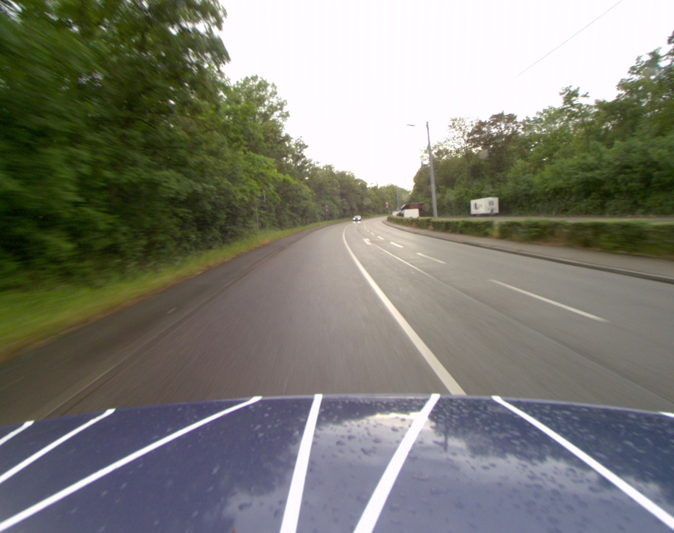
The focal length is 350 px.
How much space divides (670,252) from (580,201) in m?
32.7

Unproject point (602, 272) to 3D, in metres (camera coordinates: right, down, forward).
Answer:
(6.50, 0.09, 9.00)

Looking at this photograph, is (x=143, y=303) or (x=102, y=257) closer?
(x=143, y=303)

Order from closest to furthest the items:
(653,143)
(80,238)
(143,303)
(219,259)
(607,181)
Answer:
(143,303) → (80,238) → (219,259) → (653,143) → (607,181)

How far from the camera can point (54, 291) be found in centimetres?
781

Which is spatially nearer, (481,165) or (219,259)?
(219,259)

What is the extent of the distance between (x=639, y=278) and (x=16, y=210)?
44.3 ft

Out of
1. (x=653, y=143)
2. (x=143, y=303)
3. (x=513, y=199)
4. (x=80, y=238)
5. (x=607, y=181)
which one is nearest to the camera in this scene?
(x=143, y=303)

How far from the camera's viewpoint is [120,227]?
413 inches

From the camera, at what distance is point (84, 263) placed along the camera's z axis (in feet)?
29.7

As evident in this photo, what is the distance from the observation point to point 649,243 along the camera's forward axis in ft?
31.1

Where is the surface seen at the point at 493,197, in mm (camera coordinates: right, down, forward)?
(23824, -10867, 53798)

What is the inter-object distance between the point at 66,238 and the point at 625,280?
13.4 m

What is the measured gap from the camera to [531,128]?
227ft

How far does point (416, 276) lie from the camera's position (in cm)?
944

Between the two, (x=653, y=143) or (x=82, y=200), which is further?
(x=653, y=143)

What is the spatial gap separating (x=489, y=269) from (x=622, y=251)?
146 inches

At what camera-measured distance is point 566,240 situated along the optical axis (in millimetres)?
12822

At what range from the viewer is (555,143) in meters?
50.4

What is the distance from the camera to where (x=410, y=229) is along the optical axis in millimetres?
31995

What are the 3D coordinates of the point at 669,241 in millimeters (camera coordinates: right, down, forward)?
(8287, -685, 9142)

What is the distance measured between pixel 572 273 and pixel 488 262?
240 cm

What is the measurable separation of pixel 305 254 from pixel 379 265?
4.95m
